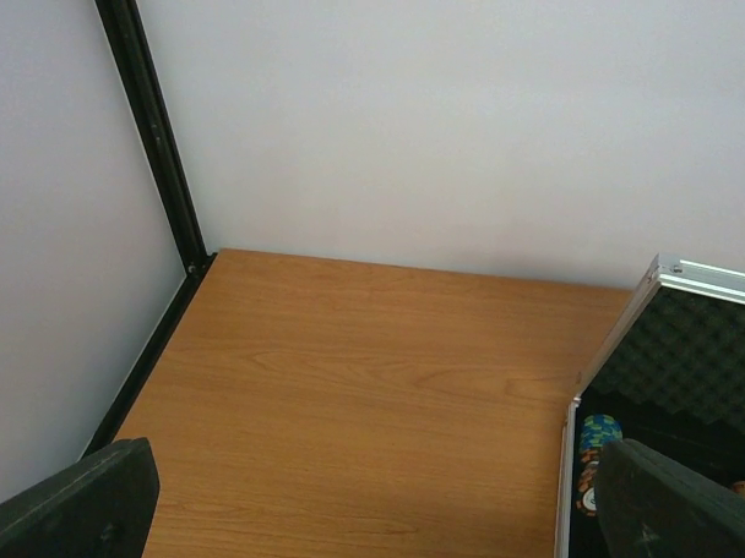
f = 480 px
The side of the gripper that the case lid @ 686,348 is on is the right.
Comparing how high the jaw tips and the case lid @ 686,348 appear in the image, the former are lower.
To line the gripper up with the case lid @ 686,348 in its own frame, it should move 26.5 cm to the right and 13.9 cm down.
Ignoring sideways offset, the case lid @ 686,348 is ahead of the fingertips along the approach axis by 27.8 cm.
